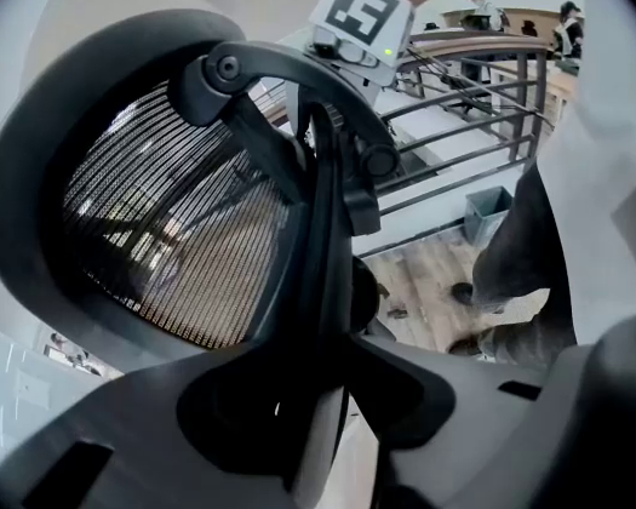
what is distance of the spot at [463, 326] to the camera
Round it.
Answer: 0.77 m
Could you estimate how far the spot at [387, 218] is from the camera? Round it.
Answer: 1.17 m
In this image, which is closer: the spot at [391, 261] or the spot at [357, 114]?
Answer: The spot at [357, 114]
